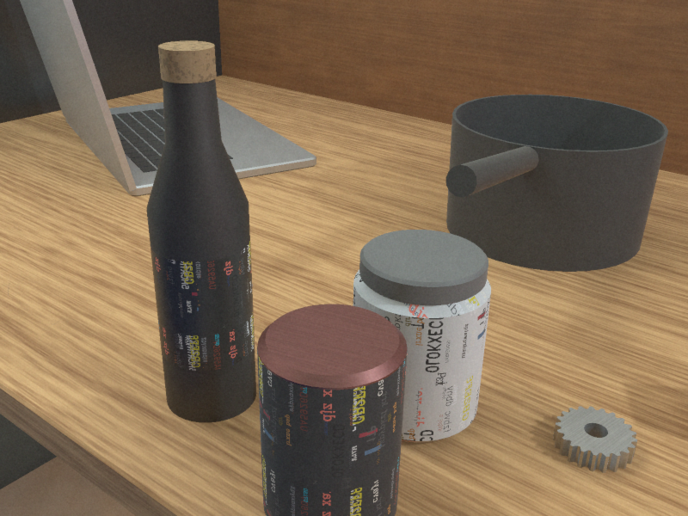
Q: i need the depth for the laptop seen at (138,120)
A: Approximately 105.9 centimeters.
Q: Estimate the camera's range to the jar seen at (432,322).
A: That's 42.1 centimeters.
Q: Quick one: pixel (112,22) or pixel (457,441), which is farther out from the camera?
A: pixel (112,22)
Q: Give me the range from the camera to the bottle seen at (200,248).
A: About 42.6 centimeters from the camera.
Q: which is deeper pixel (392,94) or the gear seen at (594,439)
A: pixel (392,94)
